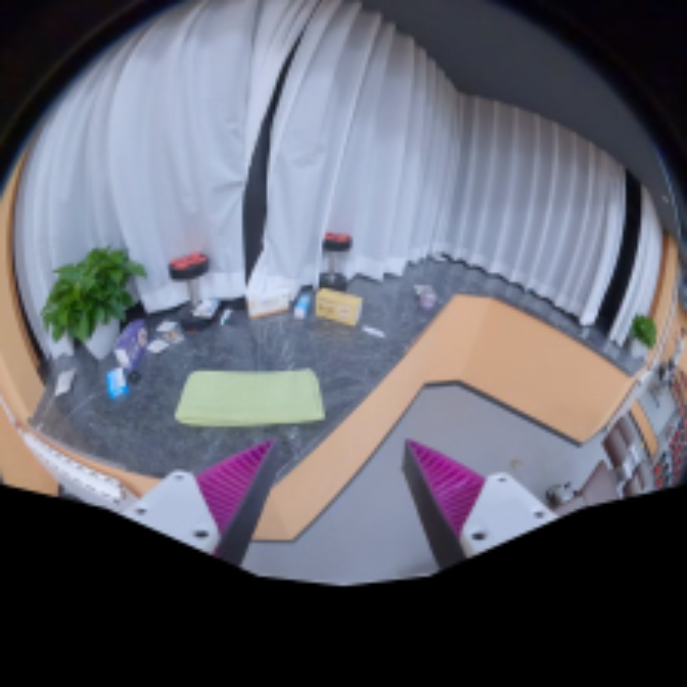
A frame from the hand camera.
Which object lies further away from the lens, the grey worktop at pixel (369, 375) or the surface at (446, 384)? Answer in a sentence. The surface at (446, 384) sits farther back.
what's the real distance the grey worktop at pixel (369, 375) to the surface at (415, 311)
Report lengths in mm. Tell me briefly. approx 526 mm
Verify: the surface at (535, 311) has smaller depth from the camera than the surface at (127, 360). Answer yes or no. no
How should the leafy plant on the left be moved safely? Hold it by its white pot and keep it upright, rather than pulling on the leaves.
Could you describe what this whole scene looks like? A two-fingered gripper with purple ridged inner surfaces looks over a dark, marble-look surface with a folded green cloth and various small boxes on it. Leafy plants in pale pots and two red-and-black stool-like items stand near long white curtains. An angular wood-coloured border separates the dark surface from a plain grey area.
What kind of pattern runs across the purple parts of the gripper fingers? Parallel ridges or stripes
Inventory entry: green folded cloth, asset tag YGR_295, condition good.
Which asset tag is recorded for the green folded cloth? The recorded asset tag is YGR_295.
